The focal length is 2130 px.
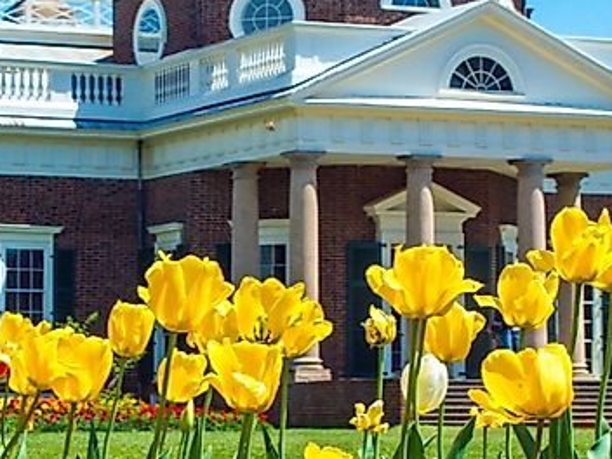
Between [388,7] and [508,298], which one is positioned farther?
[388,7]

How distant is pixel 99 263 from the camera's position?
35.6 m

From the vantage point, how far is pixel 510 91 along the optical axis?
111ft

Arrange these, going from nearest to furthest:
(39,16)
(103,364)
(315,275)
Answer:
(103,364), (315,275), (39,16)

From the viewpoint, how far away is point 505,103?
33475mm

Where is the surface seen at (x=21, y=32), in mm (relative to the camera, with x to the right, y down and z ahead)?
(-5880, -4087, 43812)

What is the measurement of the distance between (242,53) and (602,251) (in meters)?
28.8

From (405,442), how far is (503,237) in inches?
1221

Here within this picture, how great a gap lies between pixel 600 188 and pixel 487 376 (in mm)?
35174

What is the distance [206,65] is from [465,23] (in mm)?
4512

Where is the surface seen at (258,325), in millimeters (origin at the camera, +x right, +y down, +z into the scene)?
(-136, 275, 6070)

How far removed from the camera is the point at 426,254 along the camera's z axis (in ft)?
17.5

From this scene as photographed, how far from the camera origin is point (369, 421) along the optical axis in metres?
6.66

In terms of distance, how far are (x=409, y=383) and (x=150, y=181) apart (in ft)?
100.0

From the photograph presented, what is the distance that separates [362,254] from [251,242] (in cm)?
248

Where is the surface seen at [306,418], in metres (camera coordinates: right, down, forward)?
(0.01, 2.78, 31.34)

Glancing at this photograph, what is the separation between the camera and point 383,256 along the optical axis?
114 ft

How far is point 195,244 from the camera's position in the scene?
34734mm

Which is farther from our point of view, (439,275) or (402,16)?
(402,16)

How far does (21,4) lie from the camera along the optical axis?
148 feet

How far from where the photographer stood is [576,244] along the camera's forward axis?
5533mm

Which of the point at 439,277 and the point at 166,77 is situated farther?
the point at 166,77

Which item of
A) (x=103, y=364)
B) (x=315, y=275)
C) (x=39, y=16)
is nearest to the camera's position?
(x=103, y=364)
